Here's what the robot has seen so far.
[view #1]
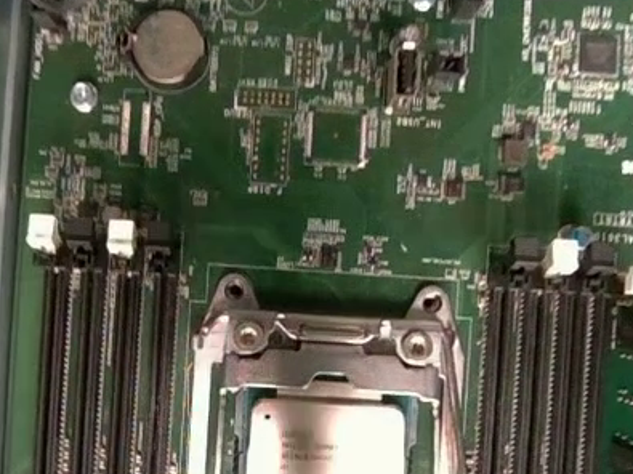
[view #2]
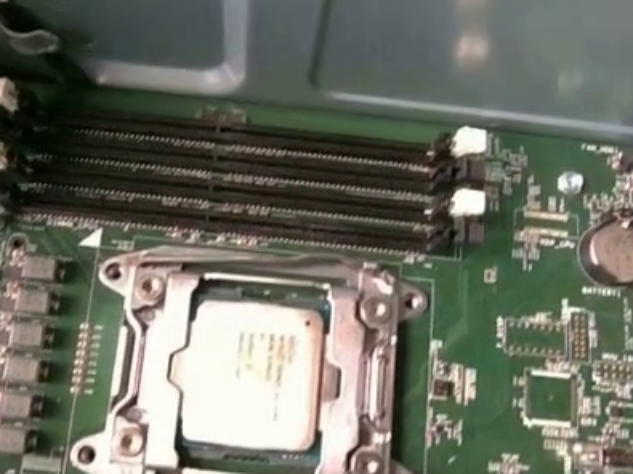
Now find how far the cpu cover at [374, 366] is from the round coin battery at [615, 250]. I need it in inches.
The distance is about 3.5 inches.
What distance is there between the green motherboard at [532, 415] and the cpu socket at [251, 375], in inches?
3.5 inches or so.
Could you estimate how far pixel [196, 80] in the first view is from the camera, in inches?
Maybe 7.1 inches.
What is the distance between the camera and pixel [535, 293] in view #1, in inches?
Somewhere near 7.0 inches.
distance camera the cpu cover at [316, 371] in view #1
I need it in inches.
Depth: 6.7 inches.
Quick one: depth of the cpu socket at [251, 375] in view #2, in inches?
The camera is 7.2 inches from the cpu socket at [251, 375] in view #2.
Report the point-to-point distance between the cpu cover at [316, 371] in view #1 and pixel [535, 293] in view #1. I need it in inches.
About 2.5 inches, straight-line.
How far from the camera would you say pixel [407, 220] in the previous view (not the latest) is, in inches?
About 7.2 inches from the camera.
